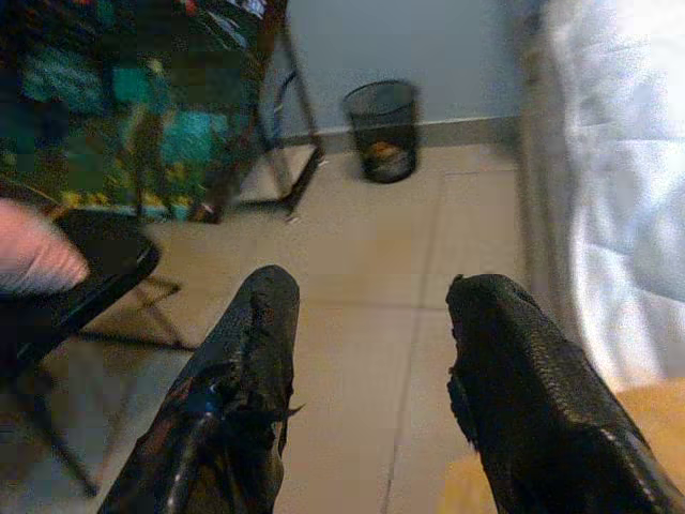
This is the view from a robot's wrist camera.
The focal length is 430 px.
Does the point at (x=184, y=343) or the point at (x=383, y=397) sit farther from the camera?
The point at (x=184, y=343)
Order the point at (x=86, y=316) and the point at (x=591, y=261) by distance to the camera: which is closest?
The point at (x=591, y=261)
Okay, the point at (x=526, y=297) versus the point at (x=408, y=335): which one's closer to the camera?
The point at (x=526, y=297)
